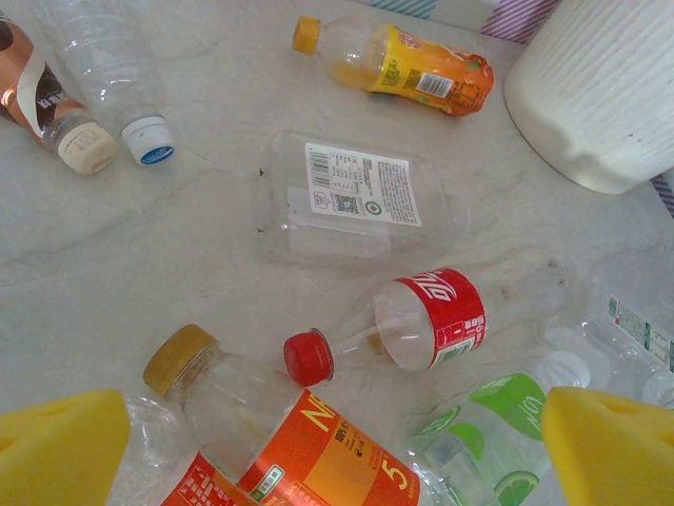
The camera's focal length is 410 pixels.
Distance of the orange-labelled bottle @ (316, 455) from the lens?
19.4 cm.

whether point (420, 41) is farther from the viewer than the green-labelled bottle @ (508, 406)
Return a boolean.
True

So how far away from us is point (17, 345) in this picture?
22.2 cm.

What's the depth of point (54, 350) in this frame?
22.7 cm.

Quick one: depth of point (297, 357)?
23.2 cm.

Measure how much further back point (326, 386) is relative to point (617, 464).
20.2 cm.

